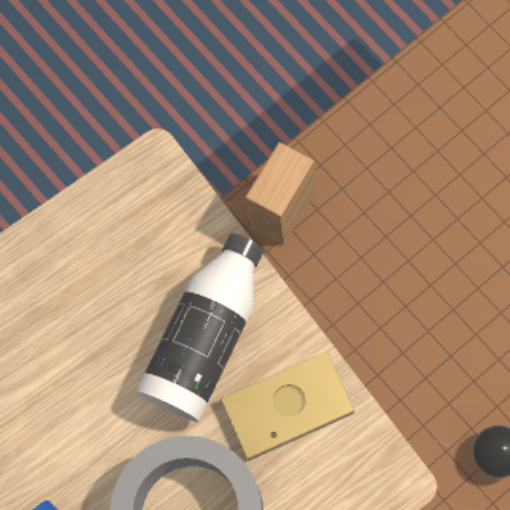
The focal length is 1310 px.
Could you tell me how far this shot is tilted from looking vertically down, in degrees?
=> 17
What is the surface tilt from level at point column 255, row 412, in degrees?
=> 0
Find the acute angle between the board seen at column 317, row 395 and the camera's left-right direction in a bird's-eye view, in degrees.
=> 24
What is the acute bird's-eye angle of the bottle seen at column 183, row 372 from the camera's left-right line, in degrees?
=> 65
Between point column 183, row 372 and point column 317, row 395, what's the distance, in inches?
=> 4
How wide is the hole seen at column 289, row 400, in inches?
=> 1
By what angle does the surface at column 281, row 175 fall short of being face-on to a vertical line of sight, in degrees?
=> 0
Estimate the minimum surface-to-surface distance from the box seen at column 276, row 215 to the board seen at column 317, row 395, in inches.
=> 4
